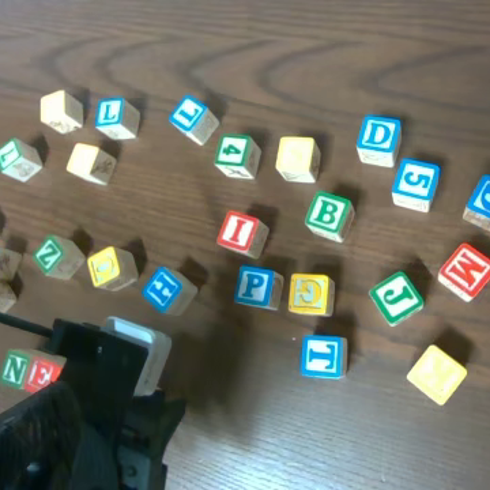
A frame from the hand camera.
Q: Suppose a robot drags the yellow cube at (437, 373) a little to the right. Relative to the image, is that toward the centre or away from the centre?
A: Away from the centre.
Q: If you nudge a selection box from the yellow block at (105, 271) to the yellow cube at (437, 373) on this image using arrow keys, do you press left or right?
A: Right.
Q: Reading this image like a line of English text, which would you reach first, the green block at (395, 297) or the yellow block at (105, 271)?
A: The yellow block.
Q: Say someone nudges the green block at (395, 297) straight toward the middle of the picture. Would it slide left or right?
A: Left.
